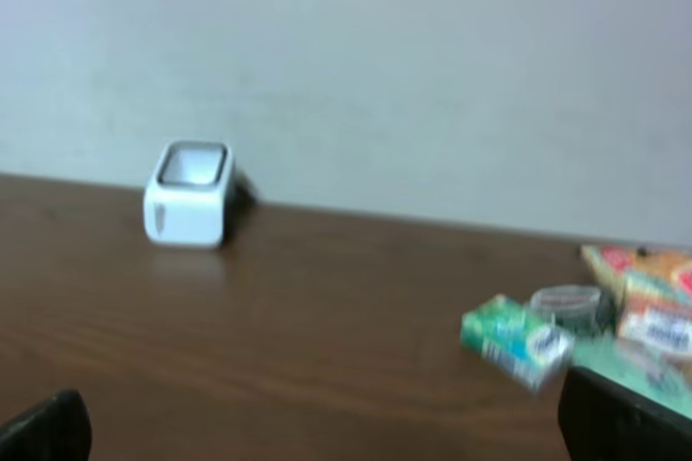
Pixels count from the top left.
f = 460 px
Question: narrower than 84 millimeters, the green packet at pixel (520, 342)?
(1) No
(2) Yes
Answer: 2

